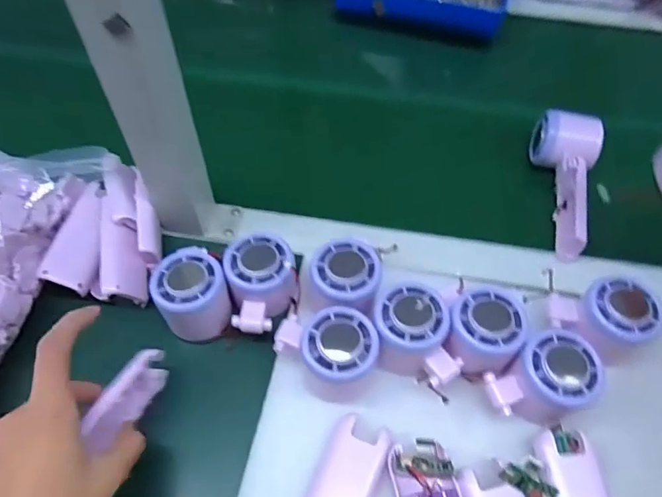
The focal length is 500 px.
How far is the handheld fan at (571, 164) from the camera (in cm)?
48.9
